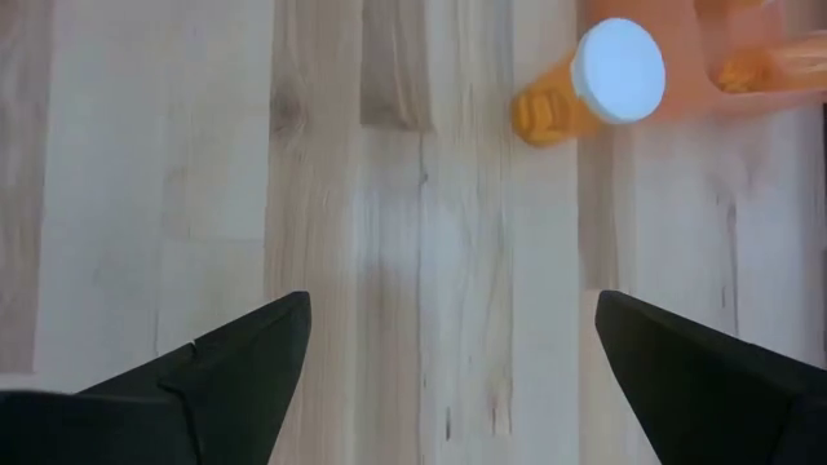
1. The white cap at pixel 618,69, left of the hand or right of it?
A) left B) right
B)
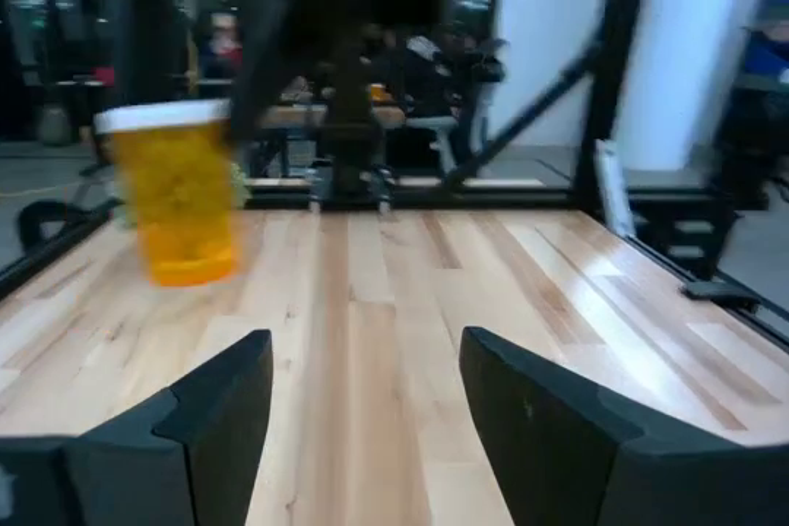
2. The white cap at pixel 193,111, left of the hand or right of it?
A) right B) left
B)
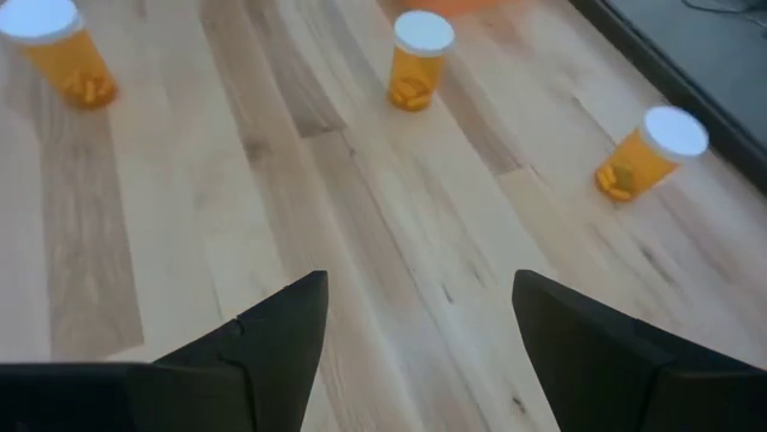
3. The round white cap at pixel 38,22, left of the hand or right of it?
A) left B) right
A)
